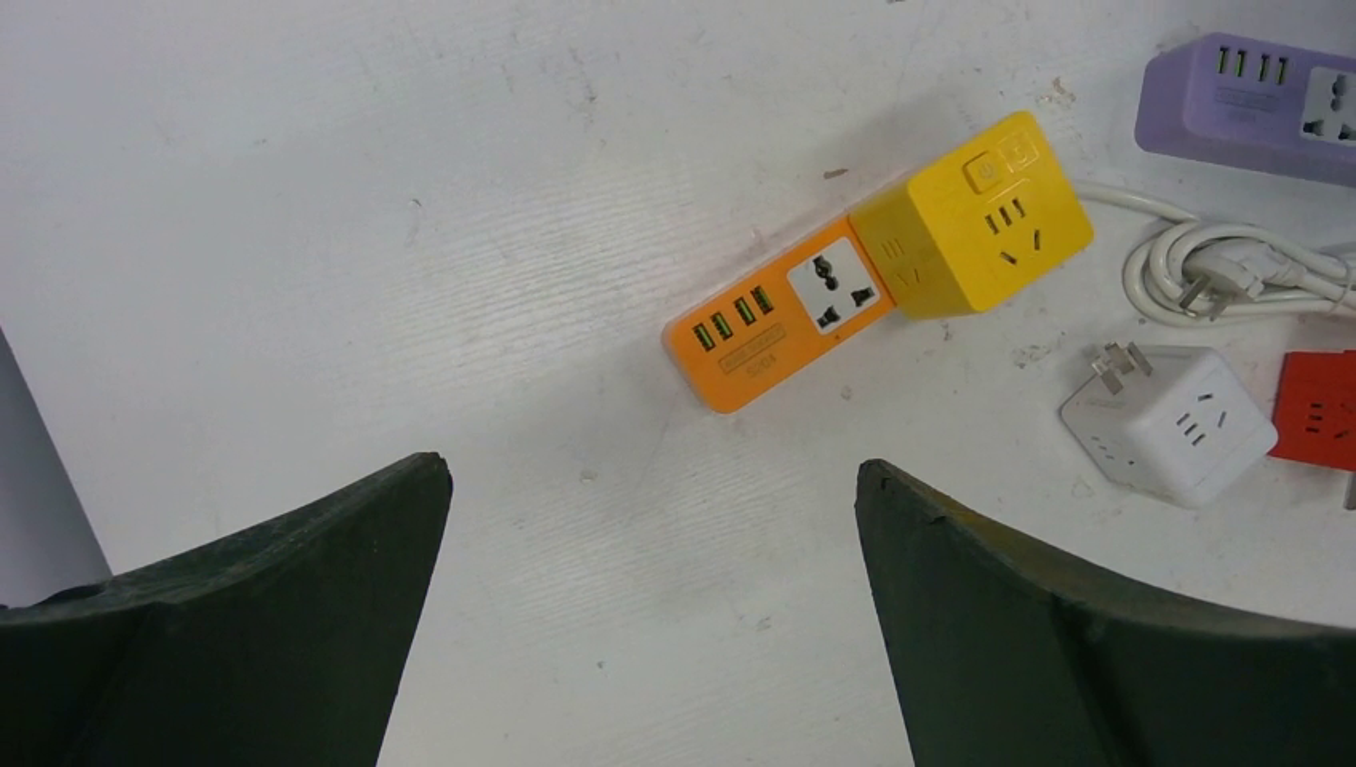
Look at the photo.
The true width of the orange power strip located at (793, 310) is 48 millimetres.
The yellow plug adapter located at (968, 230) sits 259 millimetres from the camera.
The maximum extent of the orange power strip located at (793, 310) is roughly 100 millimetres.
